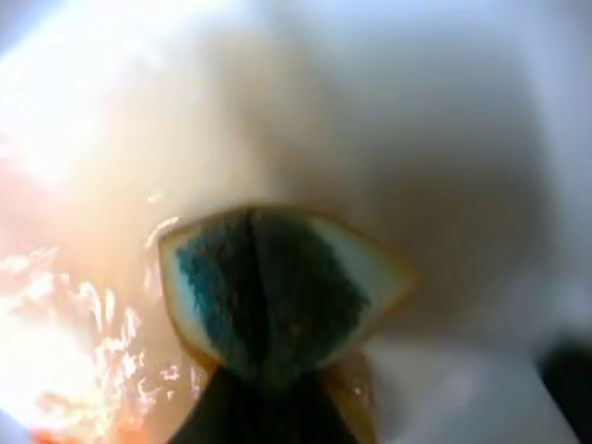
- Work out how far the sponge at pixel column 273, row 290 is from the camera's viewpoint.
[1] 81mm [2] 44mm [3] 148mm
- 1
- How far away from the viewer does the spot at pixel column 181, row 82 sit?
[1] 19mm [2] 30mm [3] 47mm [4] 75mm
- 4
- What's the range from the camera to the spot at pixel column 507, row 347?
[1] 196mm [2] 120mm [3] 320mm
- 2
